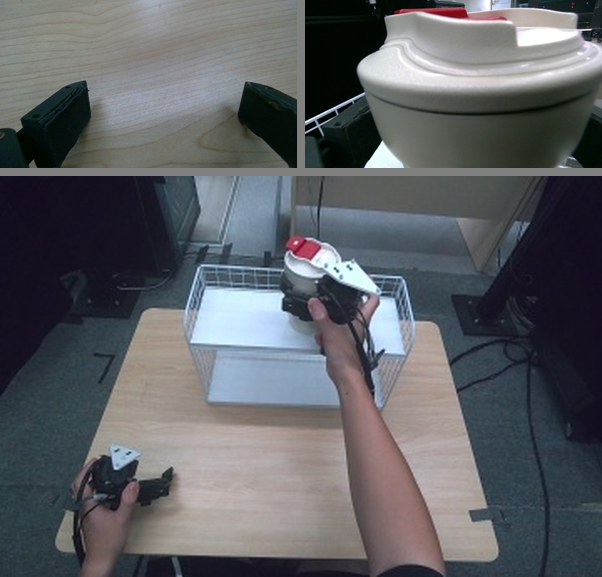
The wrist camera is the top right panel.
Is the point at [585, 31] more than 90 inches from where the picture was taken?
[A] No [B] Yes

A

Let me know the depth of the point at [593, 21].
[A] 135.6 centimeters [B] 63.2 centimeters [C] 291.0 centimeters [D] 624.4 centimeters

A

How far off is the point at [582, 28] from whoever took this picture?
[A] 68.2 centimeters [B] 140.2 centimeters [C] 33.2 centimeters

B

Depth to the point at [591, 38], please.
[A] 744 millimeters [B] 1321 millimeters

B

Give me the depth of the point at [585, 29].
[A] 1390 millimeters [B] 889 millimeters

A

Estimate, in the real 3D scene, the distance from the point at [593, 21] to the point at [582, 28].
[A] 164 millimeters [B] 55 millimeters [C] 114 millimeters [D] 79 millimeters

D

